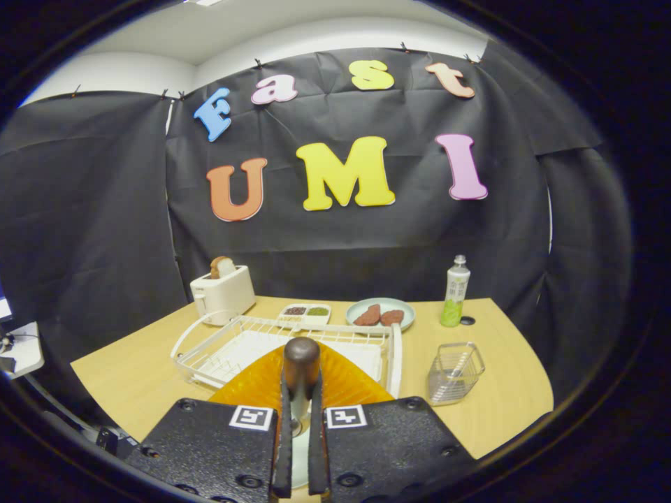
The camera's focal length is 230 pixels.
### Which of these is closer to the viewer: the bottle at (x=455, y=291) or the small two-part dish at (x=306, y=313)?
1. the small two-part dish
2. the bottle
2

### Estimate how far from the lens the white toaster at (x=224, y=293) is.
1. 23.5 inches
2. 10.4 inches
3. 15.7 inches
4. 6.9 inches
1

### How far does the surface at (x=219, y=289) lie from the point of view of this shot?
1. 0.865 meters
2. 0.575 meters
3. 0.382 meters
2

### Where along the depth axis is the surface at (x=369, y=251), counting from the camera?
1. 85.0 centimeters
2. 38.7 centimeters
1

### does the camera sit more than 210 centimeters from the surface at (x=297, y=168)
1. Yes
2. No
2

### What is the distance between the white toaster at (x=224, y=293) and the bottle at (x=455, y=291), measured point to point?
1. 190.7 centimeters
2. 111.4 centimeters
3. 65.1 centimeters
3

